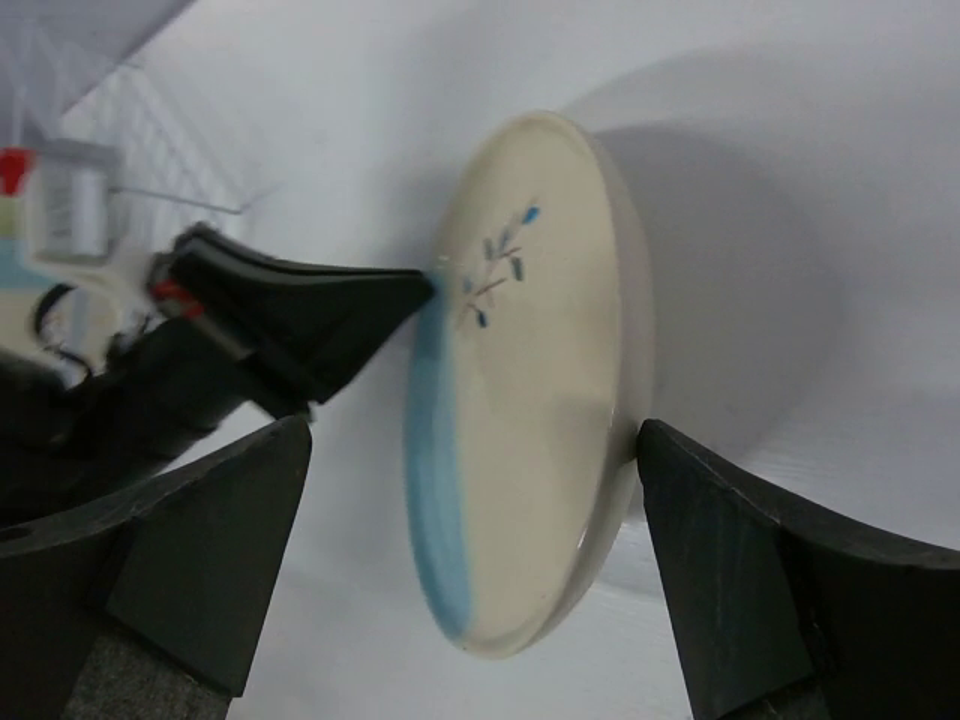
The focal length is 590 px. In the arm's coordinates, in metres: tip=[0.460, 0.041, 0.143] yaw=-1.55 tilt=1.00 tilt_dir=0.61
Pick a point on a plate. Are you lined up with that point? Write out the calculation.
Plate: at (531, 368)
Where the gripper would land if lowered vertically: (674, 380)
Offset right in the picture ≈ -0.023 m
Offset up in the picture ≈ 0.008 m
Picture right, in the arm's axes = (cos(yaw), sin(yaw)) = (cos(-1.55), sin(-1.55)) = (0.021, -1.000)
Picture up, in the arm's axes = (-sin(yaw), cos(yaw)) = (1.000, 0.021)
Move = offset right × picture right + offset up × picture up = -0.023 × (0.021, -1.000) + 0.008 × (1.000, 0.021) = (0.008, 0.023) m
Target = tip + move = (0.460, 0.041) + (0.008, 0.023) = (0.468, 0.064) m
Length of the move = √(0.008² + 0.023²) = 0.024 m
Lined up (within 0.02 m)? 0.024 ≥ 0.02, so no
